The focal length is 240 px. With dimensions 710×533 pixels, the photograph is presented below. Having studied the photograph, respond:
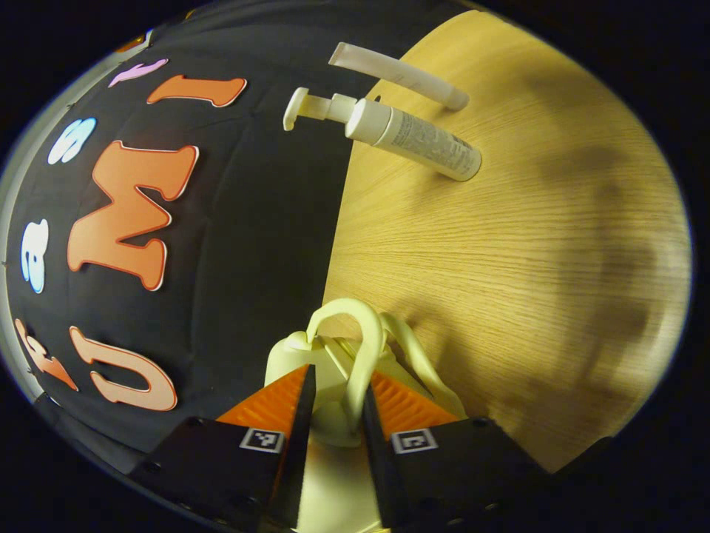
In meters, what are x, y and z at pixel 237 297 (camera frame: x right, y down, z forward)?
(-0.282, 0.084, 0.517)

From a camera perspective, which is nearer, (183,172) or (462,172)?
(462,172)

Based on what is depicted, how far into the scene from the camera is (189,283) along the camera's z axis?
1.490 feet

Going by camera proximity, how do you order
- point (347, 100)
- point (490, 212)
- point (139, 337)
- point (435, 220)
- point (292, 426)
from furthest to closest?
point (139, 337)
point (435, 220)
point (490, 212)
point (347, 100)
point (292, 426)

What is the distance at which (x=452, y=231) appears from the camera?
23.6 centimetres

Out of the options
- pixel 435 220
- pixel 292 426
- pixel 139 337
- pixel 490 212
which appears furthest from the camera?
pixel 139 337

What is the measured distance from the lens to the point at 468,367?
0.564 feet

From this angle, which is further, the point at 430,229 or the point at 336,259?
the point at 336,259

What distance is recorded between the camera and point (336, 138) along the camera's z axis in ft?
2.043

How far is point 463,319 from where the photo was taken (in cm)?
19.6

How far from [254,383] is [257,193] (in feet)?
1.882

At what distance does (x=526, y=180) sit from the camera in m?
0.149

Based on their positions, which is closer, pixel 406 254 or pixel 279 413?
pixel 279 413

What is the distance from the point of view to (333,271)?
594 millimetres

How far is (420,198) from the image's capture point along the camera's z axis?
0.301m

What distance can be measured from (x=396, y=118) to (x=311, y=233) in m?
0.483

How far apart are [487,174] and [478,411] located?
244 mm

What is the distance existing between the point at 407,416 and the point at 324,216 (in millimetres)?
599

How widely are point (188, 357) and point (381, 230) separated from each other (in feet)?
1.866

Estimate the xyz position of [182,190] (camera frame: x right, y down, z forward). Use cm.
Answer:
(-41.0, -21.3, 43.1)

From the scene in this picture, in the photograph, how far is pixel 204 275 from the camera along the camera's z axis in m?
0.474

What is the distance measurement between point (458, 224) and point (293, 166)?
1.666 feet

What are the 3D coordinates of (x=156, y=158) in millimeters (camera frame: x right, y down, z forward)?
(-488, -318, 374)
